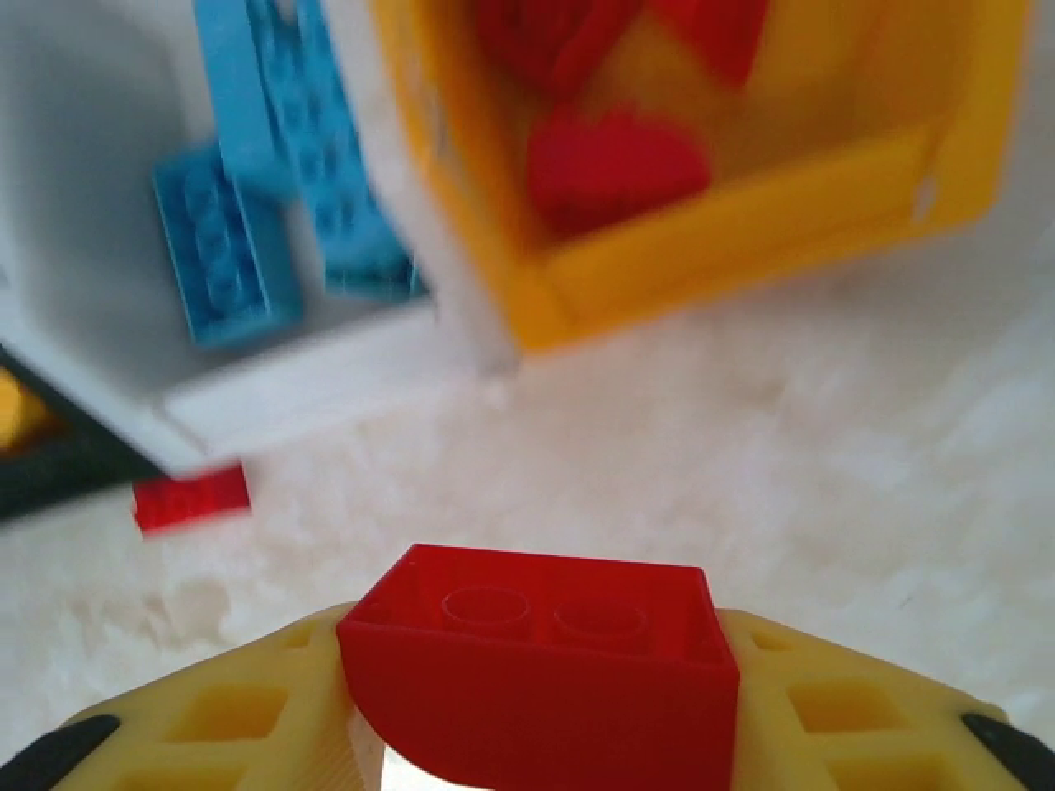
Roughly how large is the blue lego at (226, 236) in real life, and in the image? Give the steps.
True span: about 6.6 cm
Edges: (204, 147), (252, 340)
Apparent span = sqrt((252 - 204)^2 + (340 - 147)^2) = 199 px
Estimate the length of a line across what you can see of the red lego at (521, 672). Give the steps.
True span: about 4.4 cm
Edges: (342, 658), (737, 690)
Apparent span = sqrt((737 - 342)^2 + (690 - 658)^2) = 396 px
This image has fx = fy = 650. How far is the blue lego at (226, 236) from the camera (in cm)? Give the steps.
Distance from the camera = focal length * true span / apparent span = 650 * 6.6 / 199 = 21.6 cm
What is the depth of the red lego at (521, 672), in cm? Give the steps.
Distance from the camera = focal length * true span / apparent span = 650 * 4.4 / 396 = 7.2 cm
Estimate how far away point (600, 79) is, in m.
0.205
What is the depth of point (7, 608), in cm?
26.5
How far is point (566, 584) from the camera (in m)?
0.088
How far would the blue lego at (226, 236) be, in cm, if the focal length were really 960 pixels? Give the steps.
Distance from the camera = focal length * true span / apparent span = 960 * 6.6 / 199 = 31.8 cm
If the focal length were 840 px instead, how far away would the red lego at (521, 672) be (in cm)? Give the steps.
Distance from the camera = focal length * true span / apparent span = 840 * 4.4 / 396 = 9.3 cm
